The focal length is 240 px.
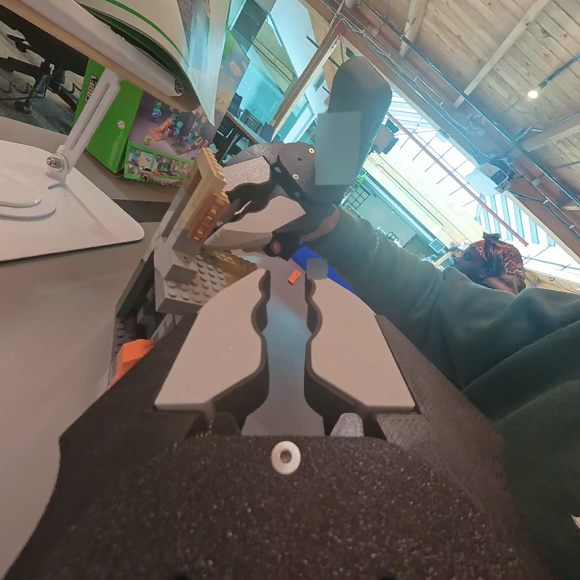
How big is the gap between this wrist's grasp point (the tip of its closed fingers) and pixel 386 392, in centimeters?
9.0

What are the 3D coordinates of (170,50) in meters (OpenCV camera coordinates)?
(-0.096, -0.191, 0.194)

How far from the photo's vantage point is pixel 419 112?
4.306 meters

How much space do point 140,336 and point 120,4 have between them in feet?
0.790

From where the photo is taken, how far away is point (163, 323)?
17.2cm

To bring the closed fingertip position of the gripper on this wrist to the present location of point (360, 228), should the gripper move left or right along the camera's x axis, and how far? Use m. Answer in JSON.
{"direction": "right", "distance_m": 0.093}

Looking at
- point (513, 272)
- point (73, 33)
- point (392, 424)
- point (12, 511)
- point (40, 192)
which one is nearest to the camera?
point (392, 424)

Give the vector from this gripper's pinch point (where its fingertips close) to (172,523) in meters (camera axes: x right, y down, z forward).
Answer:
(-0.018, 0.048, -0.103)

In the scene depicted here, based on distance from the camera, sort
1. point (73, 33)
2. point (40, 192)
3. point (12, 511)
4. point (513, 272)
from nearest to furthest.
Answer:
point (12, 511) → point (73, 33) → point (40, 192) → point (513, 272)

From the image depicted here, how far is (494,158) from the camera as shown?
12.596ft

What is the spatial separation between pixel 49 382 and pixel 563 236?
637.8 centimetres

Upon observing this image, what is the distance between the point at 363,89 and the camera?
16.9 cm

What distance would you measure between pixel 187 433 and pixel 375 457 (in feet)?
0.137

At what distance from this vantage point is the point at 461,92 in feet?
11.705

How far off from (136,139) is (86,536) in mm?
464

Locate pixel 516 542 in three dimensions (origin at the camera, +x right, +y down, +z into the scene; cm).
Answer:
(4.0, 4.4, 4.2)

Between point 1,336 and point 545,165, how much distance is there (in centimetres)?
605.9

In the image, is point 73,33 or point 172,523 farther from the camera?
point 73,33

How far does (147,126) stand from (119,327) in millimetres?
327

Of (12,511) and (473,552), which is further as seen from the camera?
(12,511)

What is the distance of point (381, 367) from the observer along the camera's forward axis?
73 millimetres

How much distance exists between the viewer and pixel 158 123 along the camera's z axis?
0.377 m

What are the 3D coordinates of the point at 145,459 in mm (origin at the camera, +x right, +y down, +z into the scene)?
(-31, 36, 52)

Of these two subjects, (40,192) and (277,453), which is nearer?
(277,453)

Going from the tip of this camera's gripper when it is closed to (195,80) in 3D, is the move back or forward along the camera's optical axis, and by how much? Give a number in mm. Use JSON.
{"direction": "forward", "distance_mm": 95}

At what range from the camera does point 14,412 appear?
0.452 feet

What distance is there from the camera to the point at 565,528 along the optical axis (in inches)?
8.29
